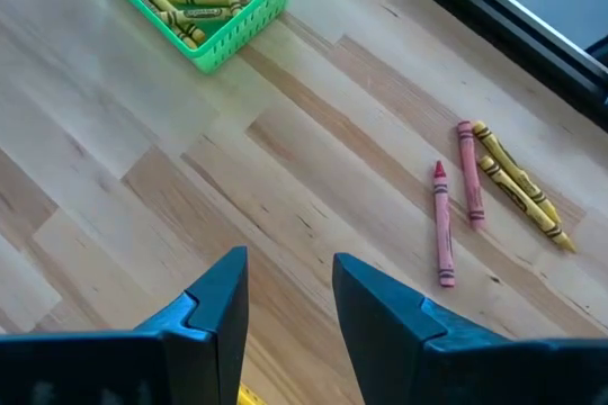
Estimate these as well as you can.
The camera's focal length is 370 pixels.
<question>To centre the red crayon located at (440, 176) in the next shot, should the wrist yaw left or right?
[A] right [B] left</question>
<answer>[A]</answer>
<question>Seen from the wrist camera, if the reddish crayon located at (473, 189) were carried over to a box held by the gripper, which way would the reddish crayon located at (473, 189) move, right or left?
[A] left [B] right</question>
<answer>[A]</answer>
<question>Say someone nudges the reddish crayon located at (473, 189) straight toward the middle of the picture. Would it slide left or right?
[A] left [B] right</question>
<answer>[A]</answer>
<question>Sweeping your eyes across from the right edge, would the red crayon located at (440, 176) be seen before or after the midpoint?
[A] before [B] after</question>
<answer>[A]</answer>
